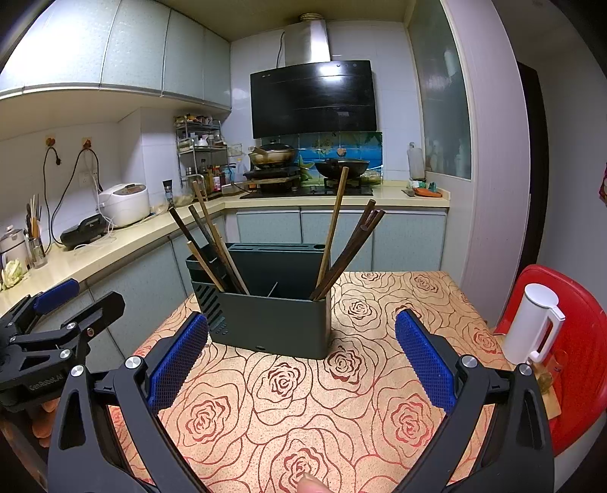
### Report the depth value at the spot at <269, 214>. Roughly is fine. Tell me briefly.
The spot at <269, 214> has a depth from the camera of 1.20 m.

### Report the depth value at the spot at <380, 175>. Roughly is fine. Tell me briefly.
The spot at <380, 175> has a depth from the camera of 1.50 m.

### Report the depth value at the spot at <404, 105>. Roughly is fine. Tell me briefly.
The spot at <404, 105> has a depth from the camera of 1.27 m.

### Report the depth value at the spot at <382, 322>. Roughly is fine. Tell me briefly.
The spot at <382, 322> has a depth from the camera of 0.40 m.

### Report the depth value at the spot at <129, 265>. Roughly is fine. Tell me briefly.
The spot at <129, 265> has a depth from the camera of 0.65 m.

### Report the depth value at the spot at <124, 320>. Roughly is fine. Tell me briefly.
The spot at <124, 320> has a depth from the camera of 0.61 m.

